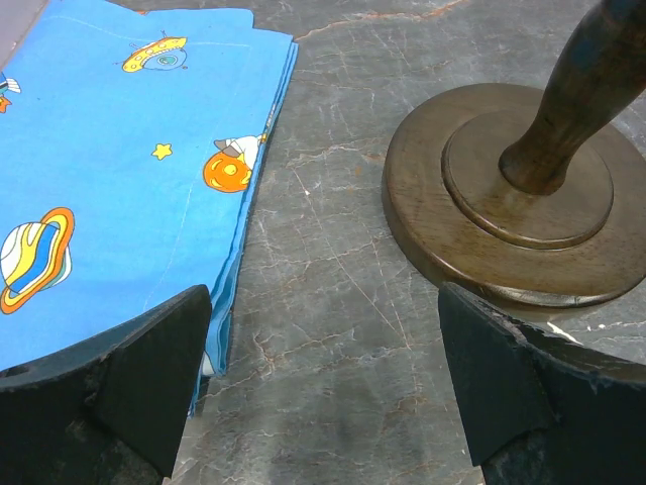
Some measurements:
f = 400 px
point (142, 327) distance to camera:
10.1 centimetres
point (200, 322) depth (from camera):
13.6 centimetres
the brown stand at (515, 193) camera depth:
20.6 centimetres
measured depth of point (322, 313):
20.1 centimetres
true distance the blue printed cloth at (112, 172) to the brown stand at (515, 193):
22.4 centimetres
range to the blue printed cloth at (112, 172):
22.5 centimetres
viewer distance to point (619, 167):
22.0 centimetres
